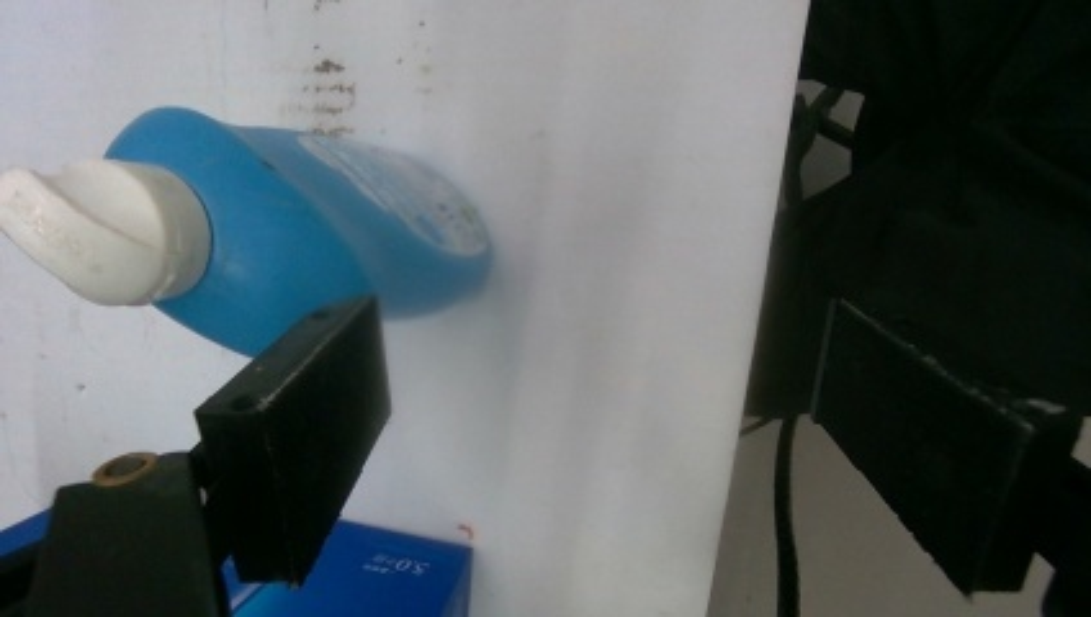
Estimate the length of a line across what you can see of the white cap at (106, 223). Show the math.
Physical size ≈ 3.1 cm
Opposite edges: (106, 160), (106, 304)
Size in the image = 304 - 160 = 144 px
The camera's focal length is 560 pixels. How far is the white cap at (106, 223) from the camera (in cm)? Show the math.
Depth = focal length · physical size / size in the image = 560 · 3.1 / 144 = 12.1 cm
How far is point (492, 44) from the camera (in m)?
0.28
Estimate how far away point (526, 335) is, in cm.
30.6
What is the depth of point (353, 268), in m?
0.16
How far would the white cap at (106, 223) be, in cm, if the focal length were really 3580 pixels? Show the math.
Depth = focal length · physical size / size in the image = 3580 · 3.1 / 144 = 77.1 cm
